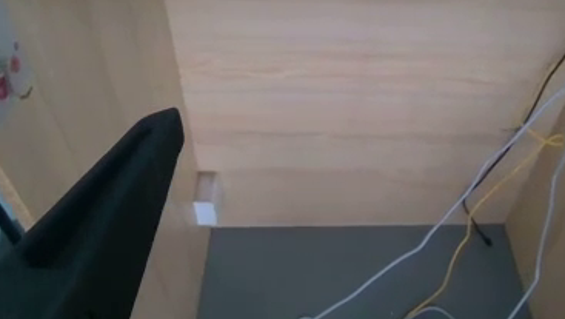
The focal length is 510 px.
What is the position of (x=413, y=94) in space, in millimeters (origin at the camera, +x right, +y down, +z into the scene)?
(244, -119, 936)

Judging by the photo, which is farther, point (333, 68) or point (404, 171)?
point (404, 171)

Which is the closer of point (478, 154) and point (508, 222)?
point (478, 154)

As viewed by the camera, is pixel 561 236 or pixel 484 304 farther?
pixel 484 304

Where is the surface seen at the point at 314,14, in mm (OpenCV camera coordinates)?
(54, -229, 817)

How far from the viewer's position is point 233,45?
2.826ft

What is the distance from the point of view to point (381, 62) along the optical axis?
0.884 m

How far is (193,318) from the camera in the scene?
1084 millimetres

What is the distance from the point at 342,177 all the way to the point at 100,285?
1030 mm

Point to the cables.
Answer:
(447, 281)

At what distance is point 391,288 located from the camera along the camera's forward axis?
3.724 ft

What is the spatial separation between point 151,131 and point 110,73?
458mm

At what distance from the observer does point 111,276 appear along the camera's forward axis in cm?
9.8

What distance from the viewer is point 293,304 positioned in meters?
1.124

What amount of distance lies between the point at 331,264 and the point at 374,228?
5.45 inches

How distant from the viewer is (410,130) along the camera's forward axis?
1.002 meters

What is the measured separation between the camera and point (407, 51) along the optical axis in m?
0.866

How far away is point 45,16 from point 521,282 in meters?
1.094
